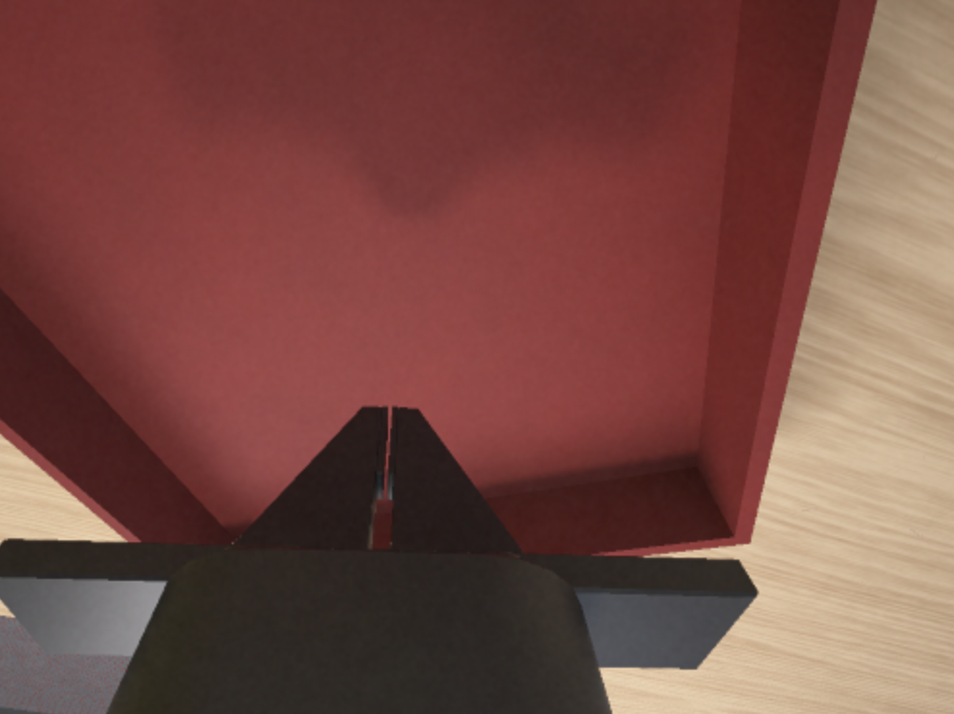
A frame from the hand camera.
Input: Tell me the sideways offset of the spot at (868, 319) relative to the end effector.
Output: My estimate is 15.0 centimetres to the right.
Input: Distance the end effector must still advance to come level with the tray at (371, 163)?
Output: About 5.3 centimetres along the axis.
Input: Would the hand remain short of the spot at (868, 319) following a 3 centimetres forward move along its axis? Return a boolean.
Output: True
